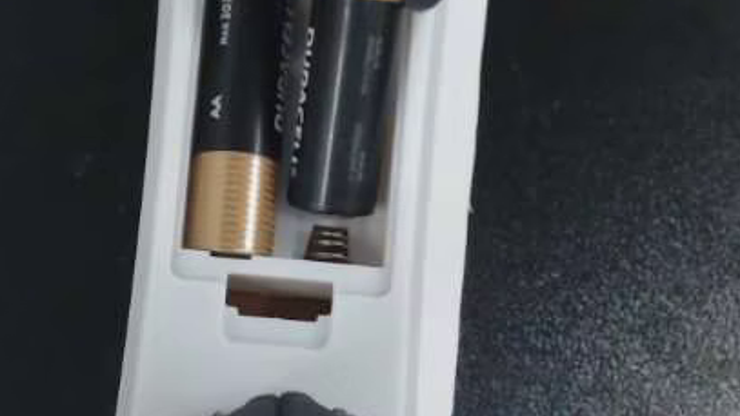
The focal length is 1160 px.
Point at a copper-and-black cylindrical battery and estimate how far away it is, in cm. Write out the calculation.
Location: (237, 135)
Opposite edges: (199, 94), (275, 100)
Size in pixels = √((275 - 199)² + (100 - 94)²) = 76 px
Actual size ≈ 1.1 cm
Distance from the camera = focal length · actual size / size in pixels = 1160 · 1.1 / 76 = 16.8 cm
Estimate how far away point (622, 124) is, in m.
0.21
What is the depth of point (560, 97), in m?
0.21
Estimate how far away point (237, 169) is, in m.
0.17
